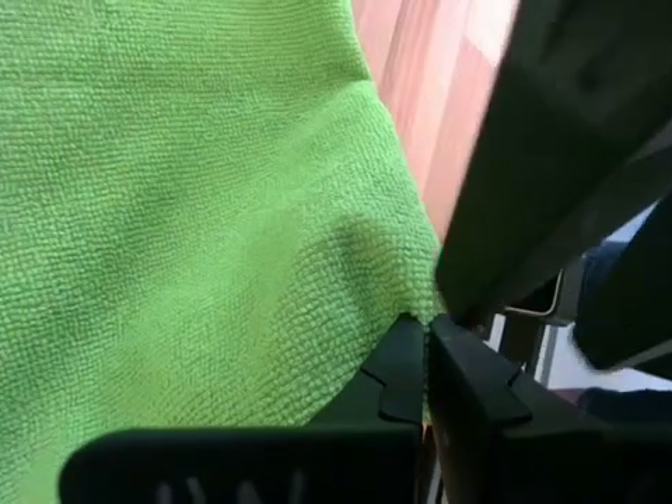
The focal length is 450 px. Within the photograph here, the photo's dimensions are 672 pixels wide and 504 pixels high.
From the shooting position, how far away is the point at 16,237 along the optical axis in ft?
0.467

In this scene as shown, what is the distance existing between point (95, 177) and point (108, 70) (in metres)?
0.034

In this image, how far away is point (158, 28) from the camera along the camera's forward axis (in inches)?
6.17

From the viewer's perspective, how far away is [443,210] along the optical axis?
253 millimetres

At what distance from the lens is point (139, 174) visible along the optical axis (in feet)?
0.517

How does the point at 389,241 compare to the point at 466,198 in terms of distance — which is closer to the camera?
the point at 466,198

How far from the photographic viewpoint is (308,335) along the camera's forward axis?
10.7cm

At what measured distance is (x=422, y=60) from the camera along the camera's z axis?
9.36 inches

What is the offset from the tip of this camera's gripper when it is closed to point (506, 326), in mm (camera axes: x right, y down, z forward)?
(76, 22, 141)

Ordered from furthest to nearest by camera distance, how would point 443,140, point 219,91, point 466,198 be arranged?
point 443,140, point 219,91, point 466,198

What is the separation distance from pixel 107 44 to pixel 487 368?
0.494 feet

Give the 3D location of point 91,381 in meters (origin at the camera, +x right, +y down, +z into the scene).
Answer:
(-0.075, 0.040, 0.148)

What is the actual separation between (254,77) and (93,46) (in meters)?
0.050

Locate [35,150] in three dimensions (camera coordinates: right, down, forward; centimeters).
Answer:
(-8.9, -3.0, 14.4)

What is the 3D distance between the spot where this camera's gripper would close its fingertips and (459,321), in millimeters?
35

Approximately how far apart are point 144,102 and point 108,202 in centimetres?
3.5

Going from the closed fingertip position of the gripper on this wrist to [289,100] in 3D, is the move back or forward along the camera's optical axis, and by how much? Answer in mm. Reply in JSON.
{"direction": "forward", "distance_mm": 63}

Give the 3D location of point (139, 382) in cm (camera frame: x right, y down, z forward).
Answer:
(-5.8, 3.9, 14.0)

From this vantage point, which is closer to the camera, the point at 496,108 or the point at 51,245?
the point at 496,108

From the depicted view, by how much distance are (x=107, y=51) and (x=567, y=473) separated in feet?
0.549

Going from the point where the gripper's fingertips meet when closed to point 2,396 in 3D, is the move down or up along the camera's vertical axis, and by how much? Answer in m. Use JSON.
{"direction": "down", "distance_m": 0.022}

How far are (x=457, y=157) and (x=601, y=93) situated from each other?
21.6 cm

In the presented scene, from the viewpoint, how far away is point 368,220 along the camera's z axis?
114 millimetres

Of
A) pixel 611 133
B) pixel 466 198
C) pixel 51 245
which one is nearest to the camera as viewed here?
pixel 611 133

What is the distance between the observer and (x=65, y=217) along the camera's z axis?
5.82 inches

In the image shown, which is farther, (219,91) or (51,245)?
(219,91)

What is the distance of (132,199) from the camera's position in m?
0.157
